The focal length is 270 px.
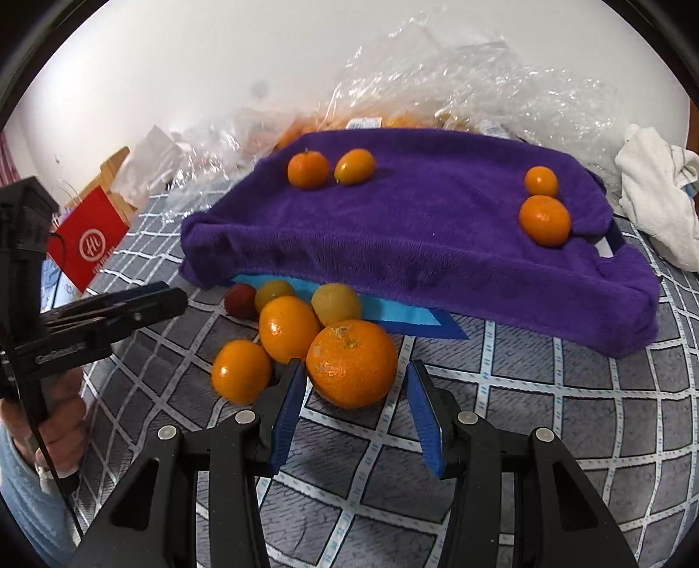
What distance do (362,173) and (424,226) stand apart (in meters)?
0.089

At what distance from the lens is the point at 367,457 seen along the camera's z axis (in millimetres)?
101

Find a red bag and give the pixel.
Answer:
[88, 240]

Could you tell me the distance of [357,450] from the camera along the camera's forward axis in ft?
0.343

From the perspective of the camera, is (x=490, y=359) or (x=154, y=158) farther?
(x=154, y=158)

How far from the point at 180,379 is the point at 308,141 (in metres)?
0.291

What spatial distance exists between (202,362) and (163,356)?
40mm

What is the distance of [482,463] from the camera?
0.052 meters

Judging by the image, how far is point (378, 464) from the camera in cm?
9.9

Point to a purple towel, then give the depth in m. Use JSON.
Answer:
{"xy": [437, 227], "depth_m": 0.184}

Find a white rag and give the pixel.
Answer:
[655,188]

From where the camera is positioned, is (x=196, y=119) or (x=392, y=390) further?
(x=196, y=119)

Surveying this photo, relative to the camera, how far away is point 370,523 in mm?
82

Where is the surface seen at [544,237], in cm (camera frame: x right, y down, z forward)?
(12.9, -4.1, 14.6)

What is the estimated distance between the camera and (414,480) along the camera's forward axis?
0.299ft

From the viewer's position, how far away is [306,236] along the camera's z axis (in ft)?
0.485

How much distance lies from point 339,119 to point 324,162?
0.533 feet

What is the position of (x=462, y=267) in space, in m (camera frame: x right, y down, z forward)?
(0.052, -0.014, 0.122)

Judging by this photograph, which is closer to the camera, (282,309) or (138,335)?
(282,309)

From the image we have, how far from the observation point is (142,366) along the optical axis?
5.85 inches
